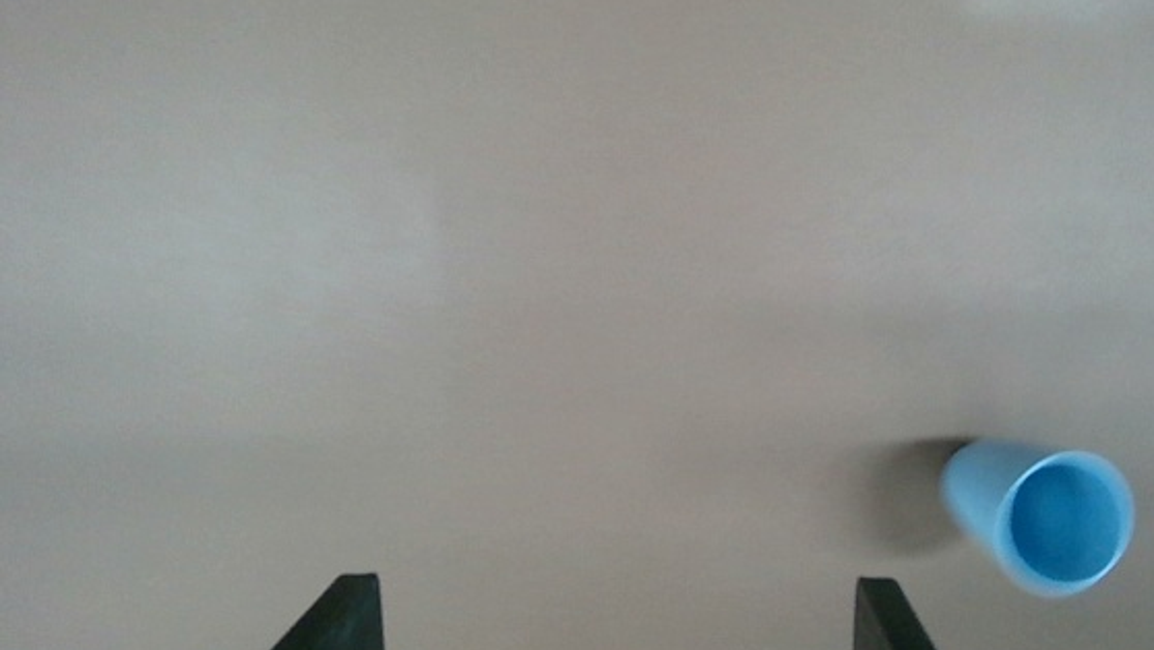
Looking at the picture, what's the actual width of the blue cup? (in centimetres) Digits only.
10.2
